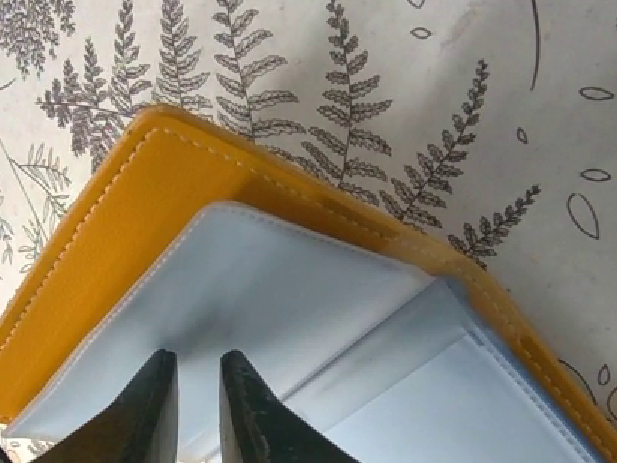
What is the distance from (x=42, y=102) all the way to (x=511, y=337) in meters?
0.163

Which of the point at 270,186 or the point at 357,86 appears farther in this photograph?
the point at 357,86

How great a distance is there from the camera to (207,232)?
0.123 metres

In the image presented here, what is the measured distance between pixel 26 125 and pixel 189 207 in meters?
0.128

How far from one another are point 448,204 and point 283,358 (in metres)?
0.053

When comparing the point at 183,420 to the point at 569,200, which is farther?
the point at 183,420

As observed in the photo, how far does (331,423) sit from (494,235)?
0.066 m

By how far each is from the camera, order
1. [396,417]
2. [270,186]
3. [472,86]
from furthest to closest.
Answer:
[396,417], [472,86], [270,186]

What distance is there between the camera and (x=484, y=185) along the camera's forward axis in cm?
14.9

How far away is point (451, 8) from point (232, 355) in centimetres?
8.6

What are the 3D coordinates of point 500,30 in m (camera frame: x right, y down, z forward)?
(0.038, -0.040, 0.143)

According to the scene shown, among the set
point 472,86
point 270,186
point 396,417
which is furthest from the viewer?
point 396,417

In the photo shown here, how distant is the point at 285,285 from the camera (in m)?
0.139

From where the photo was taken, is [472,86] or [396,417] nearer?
[472,86]

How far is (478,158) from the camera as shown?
14.9 cm

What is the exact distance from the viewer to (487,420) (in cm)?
15.7

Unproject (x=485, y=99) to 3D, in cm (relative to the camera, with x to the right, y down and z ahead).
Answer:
(3.6, -2.7, 14.6)

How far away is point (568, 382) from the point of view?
5.60 inches

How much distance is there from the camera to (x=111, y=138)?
0.655 ft

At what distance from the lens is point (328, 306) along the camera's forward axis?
14.7 cm

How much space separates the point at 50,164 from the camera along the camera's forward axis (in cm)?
21.6

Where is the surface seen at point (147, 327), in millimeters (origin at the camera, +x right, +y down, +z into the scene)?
(-35, 21, 137)

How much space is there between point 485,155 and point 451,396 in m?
0.057
